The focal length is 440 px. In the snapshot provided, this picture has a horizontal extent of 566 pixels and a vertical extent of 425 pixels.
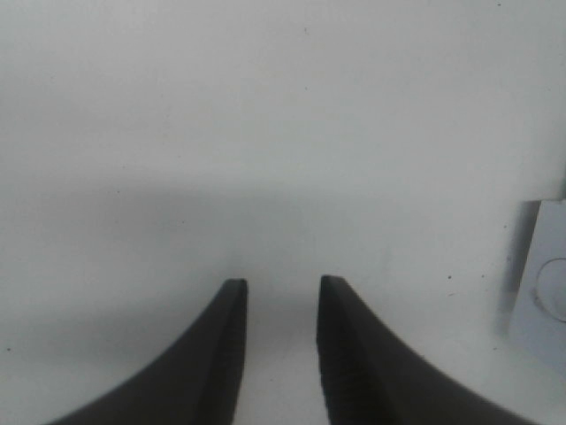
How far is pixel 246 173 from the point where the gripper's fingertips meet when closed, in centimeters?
11.5

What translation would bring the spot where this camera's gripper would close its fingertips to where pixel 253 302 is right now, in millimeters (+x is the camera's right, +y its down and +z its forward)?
(-16, 27, 122)

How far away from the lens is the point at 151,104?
205 millimetres

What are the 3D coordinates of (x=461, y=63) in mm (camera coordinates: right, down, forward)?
(101, -75, 253)

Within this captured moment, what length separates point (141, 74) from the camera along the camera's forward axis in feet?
0.660

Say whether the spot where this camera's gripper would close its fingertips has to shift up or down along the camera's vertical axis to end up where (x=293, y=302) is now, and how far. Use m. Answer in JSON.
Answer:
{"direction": "down", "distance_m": 0.029}

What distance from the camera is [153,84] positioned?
0.203 m

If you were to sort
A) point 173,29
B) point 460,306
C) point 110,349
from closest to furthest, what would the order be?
point 173,29 → point 110,349 → point 460,306

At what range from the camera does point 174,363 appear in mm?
77

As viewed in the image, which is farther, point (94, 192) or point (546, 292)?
point (546, 292)

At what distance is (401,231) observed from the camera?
265 mm

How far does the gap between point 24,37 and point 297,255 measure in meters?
0.164

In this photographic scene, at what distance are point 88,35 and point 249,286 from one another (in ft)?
0.470

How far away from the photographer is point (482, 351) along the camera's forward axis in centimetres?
31.0

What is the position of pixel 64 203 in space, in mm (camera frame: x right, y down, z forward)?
(-99, 4, 202)

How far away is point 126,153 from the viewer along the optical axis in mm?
206

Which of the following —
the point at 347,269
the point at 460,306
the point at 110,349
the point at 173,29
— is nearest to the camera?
the point at 173,29

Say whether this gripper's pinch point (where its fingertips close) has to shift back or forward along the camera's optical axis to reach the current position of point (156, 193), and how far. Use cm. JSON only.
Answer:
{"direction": "forward", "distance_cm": 9.3}

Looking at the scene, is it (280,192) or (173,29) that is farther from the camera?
(280,192)

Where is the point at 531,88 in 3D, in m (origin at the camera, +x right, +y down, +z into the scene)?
(0.152, -0.065, 0.273)

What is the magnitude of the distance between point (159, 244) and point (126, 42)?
9.5 centimetres

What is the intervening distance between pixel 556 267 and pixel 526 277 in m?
0.022

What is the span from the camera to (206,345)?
8.2cm

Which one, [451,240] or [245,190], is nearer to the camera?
[245,190]

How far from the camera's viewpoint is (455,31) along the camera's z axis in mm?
247

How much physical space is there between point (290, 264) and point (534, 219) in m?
0.175
